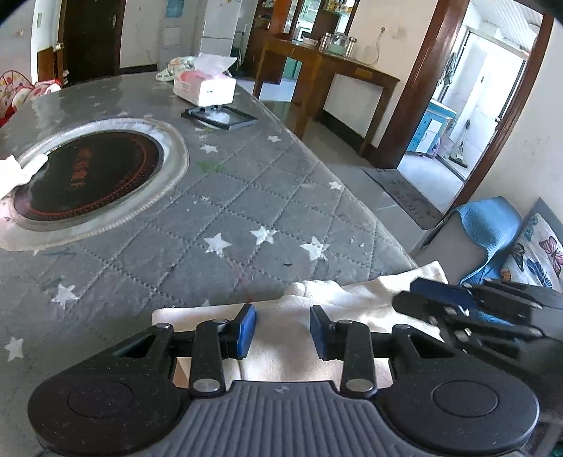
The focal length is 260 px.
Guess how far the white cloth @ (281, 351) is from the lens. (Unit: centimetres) 15.5 cm
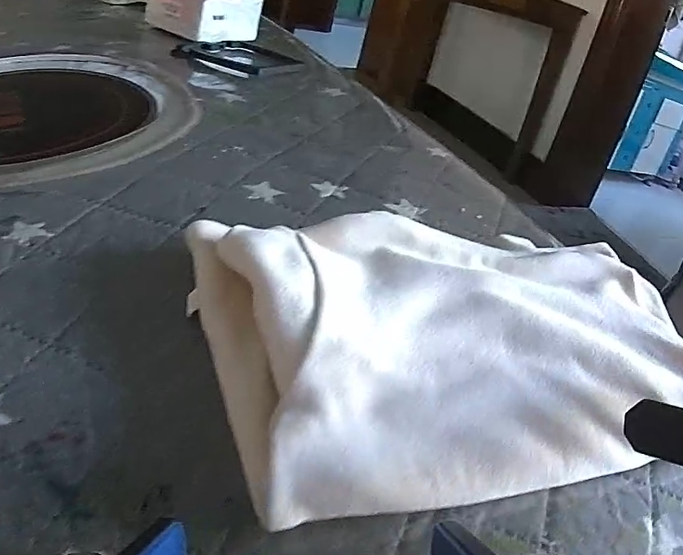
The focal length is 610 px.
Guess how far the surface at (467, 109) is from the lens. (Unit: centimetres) 259.8 cm
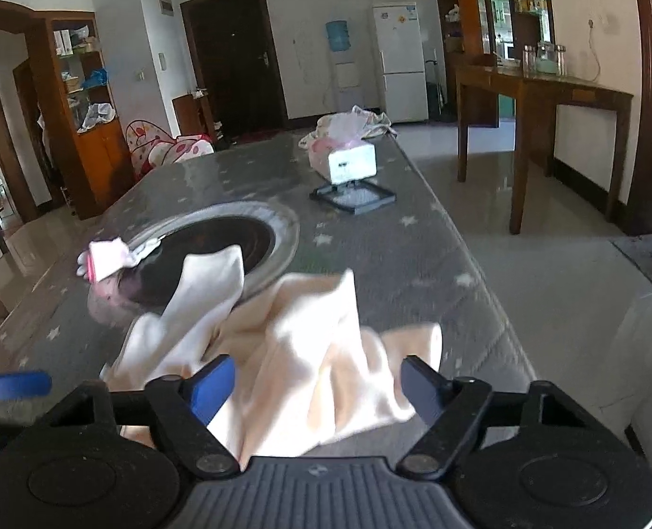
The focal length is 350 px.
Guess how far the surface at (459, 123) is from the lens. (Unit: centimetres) 202.9 cm
